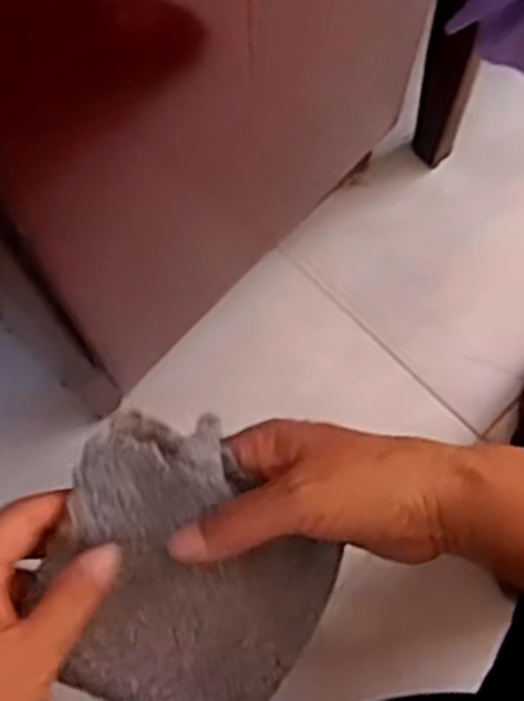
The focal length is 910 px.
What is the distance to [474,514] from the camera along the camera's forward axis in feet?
1.185

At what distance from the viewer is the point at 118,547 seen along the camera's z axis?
15.40 inches

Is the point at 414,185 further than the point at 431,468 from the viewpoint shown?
Yes

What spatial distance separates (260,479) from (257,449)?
0.013 m

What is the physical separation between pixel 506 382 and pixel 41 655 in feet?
1.842

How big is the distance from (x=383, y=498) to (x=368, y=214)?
52.0cm

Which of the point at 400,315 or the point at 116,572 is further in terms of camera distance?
the point at 400,315

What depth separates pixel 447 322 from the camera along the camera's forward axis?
827mm

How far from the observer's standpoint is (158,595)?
38.9 centimetres

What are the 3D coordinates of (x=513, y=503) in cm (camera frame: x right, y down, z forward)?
(10.0, 6.0, 35.9)

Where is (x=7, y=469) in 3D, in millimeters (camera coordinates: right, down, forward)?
(-220, 103, 786)

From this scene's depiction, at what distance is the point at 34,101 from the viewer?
79.4cm

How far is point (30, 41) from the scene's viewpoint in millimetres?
774

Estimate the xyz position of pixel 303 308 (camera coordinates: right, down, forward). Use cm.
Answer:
(3.8, -3.7, 81.6)

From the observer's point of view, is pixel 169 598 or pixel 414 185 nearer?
pixel 169 598

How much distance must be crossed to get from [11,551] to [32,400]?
43.6 centimetres

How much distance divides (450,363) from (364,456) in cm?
46.6

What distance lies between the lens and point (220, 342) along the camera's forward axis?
0.812m

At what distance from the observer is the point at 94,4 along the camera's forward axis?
0.810 meters

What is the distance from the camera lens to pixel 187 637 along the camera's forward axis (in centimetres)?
39.0

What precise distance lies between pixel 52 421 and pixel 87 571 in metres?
0.432
